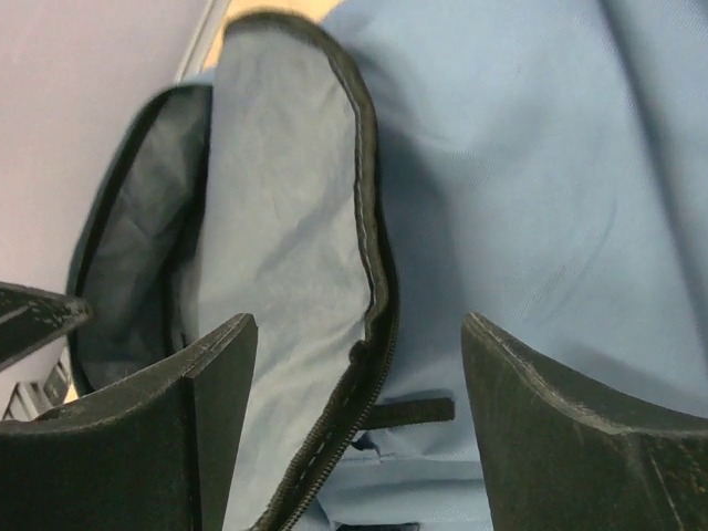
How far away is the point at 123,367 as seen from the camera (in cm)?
34.9

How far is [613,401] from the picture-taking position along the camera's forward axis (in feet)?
0.259

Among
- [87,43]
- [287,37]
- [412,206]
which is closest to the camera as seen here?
[412,206]

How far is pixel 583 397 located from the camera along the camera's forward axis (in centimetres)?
8.0

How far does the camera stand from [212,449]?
0.348 ft

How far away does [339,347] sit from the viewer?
201mm

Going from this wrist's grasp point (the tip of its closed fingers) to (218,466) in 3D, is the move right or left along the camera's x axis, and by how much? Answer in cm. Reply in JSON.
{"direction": "left", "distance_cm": 3.2}

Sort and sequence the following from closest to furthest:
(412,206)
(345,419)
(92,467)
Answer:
(92,467) < (345,419) < (412,206)

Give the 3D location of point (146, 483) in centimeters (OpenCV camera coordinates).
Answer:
(-3.2, 3.4, 7.5)

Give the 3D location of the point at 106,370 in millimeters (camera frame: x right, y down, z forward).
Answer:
(-169, 72, 329)

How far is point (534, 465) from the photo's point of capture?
3.37 inches

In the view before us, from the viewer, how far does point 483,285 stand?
209mm

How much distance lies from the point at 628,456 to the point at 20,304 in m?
0.310

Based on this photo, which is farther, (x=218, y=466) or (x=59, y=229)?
(x=59, y=229)

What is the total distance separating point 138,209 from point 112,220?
2.0cm

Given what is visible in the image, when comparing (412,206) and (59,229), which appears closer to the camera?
(412,206)

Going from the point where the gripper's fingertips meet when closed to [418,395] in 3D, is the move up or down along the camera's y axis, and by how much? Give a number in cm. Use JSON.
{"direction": "down", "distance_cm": 4.0}

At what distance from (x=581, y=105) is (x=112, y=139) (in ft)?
1.697

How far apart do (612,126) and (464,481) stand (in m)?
0.163

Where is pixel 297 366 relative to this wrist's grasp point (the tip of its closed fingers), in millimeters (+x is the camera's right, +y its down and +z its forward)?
(-27, 28, 69)

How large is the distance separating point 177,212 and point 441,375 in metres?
0.267

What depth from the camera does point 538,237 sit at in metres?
0.200

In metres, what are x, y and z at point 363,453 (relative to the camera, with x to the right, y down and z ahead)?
(0.004, 0.087, 0.222)

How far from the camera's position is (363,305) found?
0.632 ft

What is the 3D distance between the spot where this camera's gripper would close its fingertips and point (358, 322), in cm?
4.3

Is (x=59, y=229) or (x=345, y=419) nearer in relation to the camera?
(x=345, y=419)

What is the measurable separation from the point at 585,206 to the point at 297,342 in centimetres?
13.7
